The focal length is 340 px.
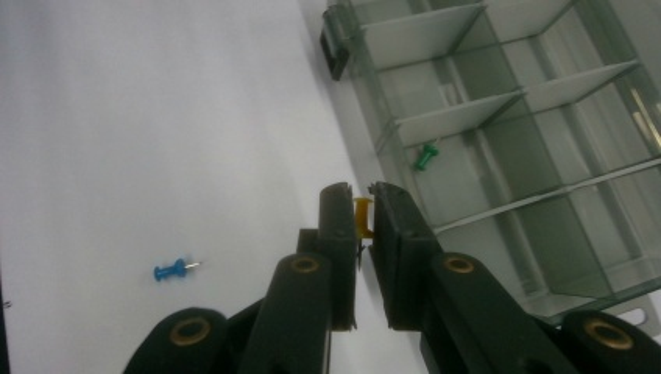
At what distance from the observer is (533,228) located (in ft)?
0.557

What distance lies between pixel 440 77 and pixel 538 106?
0.056 metres

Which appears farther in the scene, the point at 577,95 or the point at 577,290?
the point at 577,95

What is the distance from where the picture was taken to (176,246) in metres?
0.168

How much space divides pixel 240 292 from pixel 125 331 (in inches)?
2.20

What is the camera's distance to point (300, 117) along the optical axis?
0.187m

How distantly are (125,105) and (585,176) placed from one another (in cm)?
25.8

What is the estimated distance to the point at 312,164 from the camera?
0.182 metres

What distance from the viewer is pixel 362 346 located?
0.163 meters

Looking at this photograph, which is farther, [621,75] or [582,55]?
[582,55]

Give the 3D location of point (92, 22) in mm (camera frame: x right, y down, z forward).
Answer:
(-134, -93, 190)

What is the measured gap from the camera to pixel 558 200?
0.147 m

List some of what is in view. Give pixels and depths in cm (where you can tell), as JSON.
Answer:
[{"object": "clear plastic box", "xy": [498, 194]}, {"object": "yellow pushpin", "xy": [362, 215]}, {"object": "green pushpin", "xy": [426, 156], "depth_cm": 18.0}, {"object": "white bench", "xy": [155, 117], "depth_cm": 18.2}, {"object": "blue pushpin", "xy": [173, 270], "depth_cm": 16.3}]

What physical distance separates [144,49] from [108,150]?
61 mm

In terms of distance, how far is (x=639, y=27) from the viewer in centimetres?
21.8

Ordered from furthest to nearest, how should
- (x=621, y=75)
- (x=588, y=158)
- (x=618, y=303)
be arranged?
1. (x=588, y=158)
2. (x=621, y=75)
3. (x=618, y=303)

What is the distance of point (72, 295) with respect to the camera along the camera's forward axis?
16.0 cm

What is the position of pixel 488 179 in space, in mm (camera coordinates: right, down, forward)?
(87, -4, 186)
